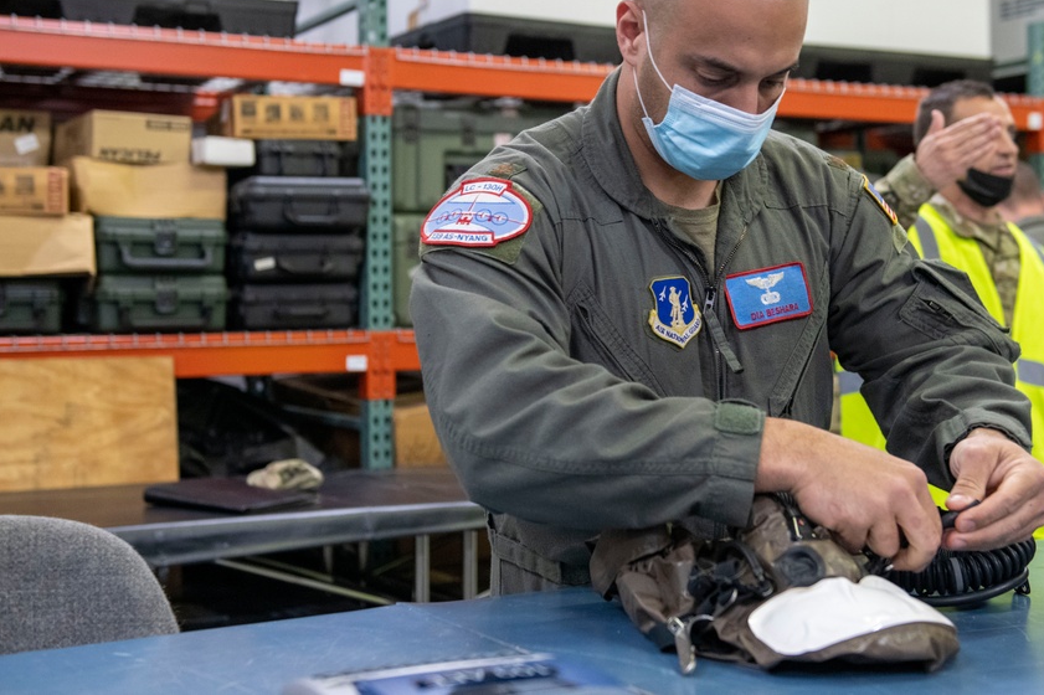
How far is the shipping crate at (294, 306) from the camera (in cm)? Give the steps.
Opposite edges: (229, 307), (359, 306)
Actual span ≈ 39.8 cm
Apparent span = sqrt((359 - 229)^2 + (307 - 306)^2) = 130 px
Focal length ≈ 1290 px
Distance = focal length * actual span / apparent span = 1290 * 39.8 / 130 = 394.9 cm
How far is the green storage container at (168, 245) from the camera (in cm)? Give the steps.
Opposite edges: (95, 243), (226, 246)
Actual span ≈ 38.4 cm
Apparent span = sqrt((226 - 95)^2 + (246 - 243)^2) = 131 px
Distance = focal length * actual span / apparent span = 1290 * 38.4 / 131 = 378.1 cm
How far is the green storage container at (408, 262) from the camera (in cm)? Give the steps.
Opposite edges: (410, 212), (398, 326)
Actual span ≈ 36.1 cm
Apparent span = sqrt((410 - 398)^2 + (326 - 212)^2) = 115 px
Distance = focal length * actual span / apparent span = 1290 * 36.1 / 115 = 404.9 cm
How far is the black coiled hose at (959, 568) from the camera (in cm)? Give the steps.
Opposite edges: (882, 574), (1034, 555)
Actual span ≈ 17.4 cm
Apparent span = sqrt((1034 - 882)^2 + (574 - 555)^2) = 153 px
Distance = focal length * actual span / apparent span = 1290 * 17.4 / 153 = 146.7 cm
